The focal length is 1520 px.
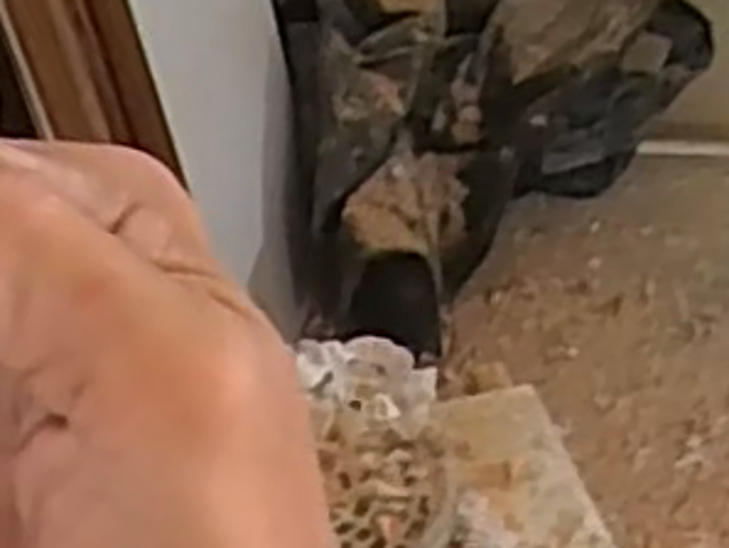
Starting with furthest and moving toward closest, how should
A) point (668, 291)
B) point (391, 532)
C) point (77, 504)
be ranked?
point (668, 291) → point (391, 532) → point (77, 504)

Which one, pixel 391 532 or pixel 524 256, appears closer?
pixel 391 532

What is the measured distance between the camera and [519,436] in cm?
62.5

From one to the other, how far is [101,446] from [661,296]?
83.1 cm

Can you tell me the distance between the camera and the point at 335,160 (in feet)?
2.901

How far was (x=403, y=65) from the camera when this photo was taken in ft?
2.904

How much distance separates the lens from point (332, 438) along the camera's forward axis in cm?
60.4

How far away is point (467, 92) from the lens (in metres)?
1.018

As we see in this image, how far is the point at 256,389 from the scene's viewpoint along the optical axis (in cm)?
20.6

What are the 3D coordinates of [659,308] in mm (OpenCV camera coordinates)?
(193, 22, 986)

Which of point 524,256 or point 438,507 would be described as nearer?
point 438,507

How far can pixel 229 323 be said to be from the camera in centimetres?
20.8

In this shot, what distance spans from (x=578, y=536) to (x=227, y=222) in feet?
1.113

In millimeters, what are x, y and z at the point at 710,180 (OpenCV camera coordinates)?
(250, -68, 1090)

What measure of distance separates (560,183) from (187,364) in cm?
88.3

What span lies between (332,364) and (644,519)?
1.073ft

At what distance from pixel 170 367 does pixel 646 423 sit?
2.461 feet

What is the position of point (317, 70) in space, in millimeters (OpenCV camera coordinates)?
(-28, -122, 911)

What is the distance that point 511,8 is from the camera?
39.95 inches

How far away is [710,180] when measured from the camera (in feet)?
3.576

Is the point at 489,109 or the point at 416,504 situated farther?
the point at 489,109

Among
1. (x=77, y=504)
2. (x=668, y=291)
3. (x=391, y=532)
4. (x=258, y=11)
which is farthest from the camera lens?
(x=668, y=291)

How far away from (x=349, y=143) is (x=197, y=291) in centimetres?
67.7
